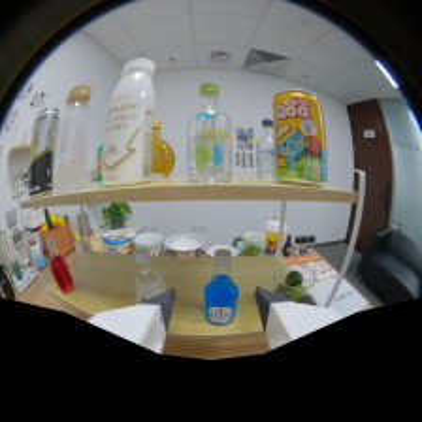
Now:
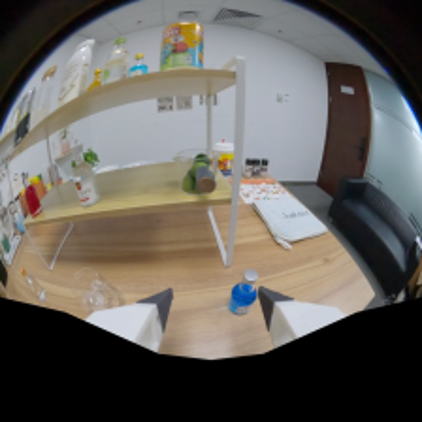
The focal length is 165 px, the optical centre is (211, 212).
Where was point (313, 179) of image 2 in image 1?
[342, 238]
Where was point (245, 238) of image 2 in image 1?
hidden
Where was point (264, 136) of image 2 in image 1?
hidden
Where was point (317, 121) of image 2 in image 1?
[345, 176]
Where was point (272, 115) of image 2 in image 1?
hidden
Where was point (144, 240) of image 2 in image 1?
hidden
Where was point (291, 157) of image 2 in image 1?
[321, 218]
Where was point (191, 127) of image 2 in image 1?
hidden
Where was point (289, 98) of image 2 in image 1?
hidden
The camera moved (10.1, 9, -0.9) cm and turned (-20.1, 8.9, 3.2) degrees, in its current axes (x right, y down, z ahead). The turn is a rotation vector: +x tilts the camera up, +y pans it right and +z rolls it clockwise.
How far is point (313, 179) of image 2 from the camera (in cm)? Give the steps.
In image 1: (342, 238)
Lens distortion: too large to triangulate
Depth ~ 257.8 cm
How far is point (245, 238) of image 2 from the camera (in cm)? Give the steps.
In image 1: hidden, so can't triangulate
Depth ~ 39.2 cm
